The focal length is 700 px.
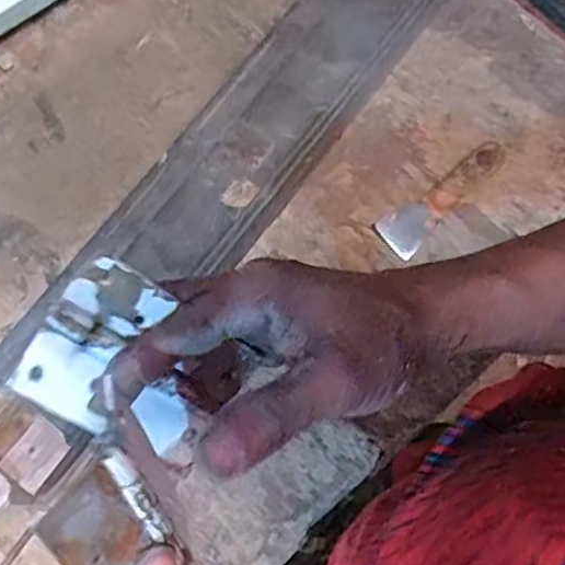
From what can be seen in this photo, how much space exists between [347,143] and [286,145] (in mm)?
88

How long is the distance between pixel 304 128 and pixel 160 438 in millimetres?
384

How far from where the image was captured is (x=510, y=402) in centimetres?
39.7

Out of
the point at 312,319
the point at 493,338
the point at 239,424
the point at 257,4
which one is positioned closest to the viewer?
the point at 239,424

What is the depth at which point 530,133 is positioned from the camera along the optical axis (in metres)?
0.691

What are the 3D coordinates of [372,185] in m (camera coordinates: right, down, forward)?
(0.089, -0.095, 0.687)

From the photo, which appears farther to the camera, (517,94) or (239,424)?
(517,94)

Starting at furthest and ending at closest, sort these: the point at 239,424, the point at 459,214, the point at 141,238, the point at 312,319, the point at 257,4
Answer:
the point at 257,4 → the point at 459,214 → the point at 141,238 → the point at 312,319 → the point at 239,424

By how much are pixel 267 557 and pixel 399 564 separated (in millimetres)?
249

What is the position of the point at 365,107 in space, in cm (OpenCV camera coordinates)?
(8.3, -17.4, 69.9)

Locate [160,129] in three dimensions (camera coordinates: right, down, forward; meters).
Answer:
(-0.124, -0.155, 0.715)

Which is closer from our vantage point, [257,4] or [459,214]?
[459,214]

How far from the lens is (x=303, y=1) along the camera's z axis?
2.261ft

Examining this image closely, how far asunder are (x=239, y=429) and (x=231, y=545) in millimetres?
372

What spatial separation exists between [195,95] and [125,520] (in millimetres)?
542

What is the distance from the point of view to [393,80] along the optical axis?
0.714 m

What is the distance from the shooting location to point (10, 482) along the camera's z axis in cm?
57.1

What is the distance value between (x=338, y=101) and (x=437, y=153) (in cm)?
11.5

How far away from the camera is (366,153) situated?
2.273 feet

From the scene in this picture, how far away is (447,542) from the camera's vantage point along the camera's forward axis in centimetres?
33.8

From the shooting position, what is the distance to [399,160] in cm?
69.3

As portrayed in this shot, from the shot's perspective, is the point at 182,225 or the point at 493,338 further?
the point at 182,225

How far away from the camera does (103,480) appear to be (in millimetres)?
246
